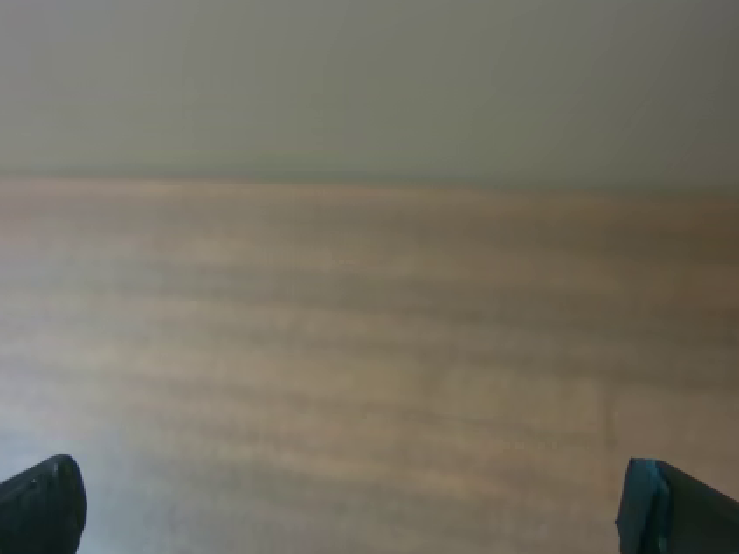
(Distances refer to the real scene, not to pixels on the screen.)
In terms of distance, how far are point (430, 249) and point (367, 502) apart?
10.28 inches

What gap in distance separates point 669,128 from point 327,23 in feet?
1.144

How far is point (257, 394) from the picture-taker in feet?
1.165

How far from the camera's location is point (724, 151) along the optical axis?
55.0 centimetres

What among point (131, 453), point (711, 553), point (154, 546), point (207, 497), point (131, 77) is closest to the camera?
point (711, 553)

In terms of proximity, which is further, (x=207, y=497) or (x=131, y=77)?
(x=131, y=77)

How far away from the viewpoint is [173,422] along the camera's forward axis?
1.109ft

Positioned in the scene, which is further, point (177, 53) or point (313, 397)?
point (177, 53)

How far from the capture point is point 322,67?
581mm

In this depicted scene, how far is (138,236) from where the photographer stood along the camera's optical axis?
0.551m

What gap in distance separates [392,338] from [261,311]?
10.6 cm

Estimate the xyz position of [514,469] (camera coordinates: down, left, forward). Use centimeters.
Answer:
(10.1, -7.6, 29.8)

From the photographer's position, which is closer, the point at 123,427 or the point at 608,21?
the point at 123,427

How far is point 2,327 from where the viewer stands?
0.432 metres

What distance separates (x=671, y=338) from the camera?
15.01 inches

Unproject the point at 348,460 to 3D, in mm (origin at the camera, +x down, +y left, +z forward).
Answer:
(100, 12, 307)

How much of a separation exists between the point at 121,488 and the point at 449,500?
0.173m

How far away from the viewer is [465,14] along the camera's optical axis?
530mm

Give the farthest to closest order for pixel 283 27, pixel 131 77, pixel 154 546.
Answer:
pixel 131 77 > pixel 283 27 > pixel 154 546

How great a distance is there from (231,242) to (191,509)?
28.9cm

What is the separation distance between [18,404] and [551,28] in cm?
52.8

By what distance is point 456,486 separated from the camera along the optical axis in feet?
0.950

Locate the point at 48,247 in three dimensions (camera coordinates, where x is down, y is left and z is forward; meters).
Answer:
(-0.029, 0.313, 0.544)
